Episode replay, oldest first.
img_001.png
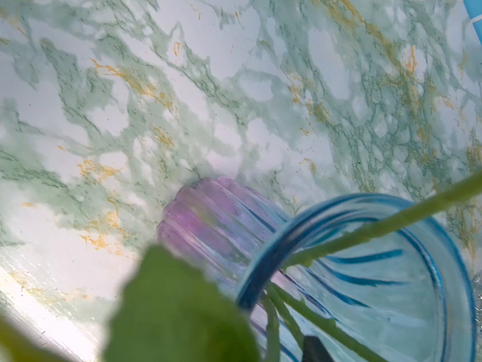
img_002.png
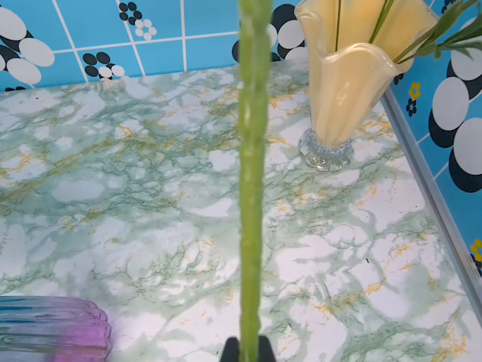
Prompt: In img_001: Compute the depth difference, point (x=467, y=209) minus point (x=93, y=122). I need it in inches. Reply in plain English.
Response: 8.2 in behind.

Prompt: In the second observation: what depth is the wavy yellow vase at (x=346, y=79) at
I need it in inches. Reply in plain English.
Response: 12.8 in from the camera.

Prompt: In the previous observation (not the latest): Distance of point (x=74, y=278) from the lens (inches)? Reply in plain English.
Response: Estimated at 10.1 in.

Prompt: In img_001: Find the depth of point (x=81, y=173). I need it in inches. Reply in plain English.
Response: 10.1 in.

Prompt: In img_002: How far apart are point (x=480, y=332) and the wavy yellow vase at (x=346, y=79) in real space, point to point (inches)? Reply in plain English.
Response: Best guess: 13.6 in.

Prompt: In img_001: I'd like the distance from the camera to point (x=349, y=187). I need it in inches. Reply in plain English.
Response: 14.8 in, roughly.

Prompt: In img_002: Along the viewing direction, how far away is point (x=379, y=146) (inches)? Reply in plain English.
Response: Looks like 20.6 in.

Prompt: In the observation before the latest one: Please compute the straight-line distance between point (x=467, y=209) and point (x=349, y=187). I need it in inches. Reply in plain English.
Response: Estimated: 9.5 in.

